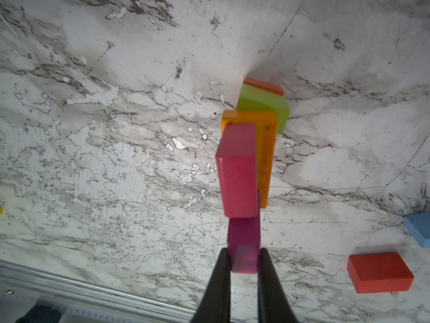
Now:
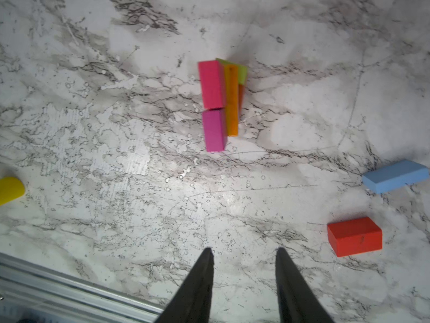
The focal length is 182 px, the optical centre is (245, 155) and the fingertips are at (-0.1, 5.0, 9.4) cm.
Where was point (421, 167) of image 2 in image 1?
out of view
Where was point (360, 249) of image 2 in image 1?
[386, 289]
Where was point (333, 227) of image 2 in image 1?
[355, 260]
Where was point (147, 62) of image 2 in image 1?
[129, 69]
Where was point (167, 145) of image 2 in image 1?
[166, 174]
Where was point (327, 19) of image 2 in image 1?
[426, 13]
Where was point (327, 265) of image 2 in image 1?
[340, 285]
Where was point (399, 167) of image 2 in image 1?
out of view
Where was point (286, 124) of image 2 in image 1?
[324, 159]
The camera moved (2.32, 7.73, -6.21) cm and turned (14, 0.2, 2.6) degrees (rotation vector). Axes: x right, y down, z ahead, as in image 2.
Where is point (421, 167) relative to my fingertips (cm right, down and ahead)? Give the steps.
Match in image 1: out of view, so can't triangulate
Depth ≈ 21.3 cm
Right of the camera = (x − centre x) × depth / focal length = (421 − 245) × 21.3 / 182 = 20.6 cm
Down from the camera = (y − centre y) × depth / focal length = (167 − 155) × 21.3 / 182 = 1.4 cm
From the fingertips = (right, down, depth) − fingertips = (20.6, 1.4, 21.3) − (-0.1, 5.0, 9.4) = (20.7, -3.6, 11.9) cm
Is that point where the fingertips would close? no
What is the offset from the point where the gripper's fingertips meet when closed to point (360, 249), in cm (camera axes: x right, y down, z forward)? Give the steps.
Match in image 1: (386, 289)
Lens distortion: small
Corrected for the turn = (386, 289) rotated by (-14, -0.2, -2.6) degrees = (429, 365)
Parallax in y = 365 − 249 = 116 px
Pixels from centre = 365 − 155 = 210 px
Depth = (focal length × move down − pixels from centre × move ahead) / parallax = (182 × 7.73 − 210 × (-6.21)) / 116 = (1406.86 − (-1304.1)) / 116 = 2710.96 / 116 = 23.4 cm
Right of the camera ≈ 14.9 cm
Down from the camera ≈ 11.4 cm
From the fingertips = (right, down, depth) − fingertips = (14.9, 11.4, 23.4) − (-0.1, 5.0, 9.4) = (15.0, 6.4, 14.0) cm
Is that point where the fingertips would close? no
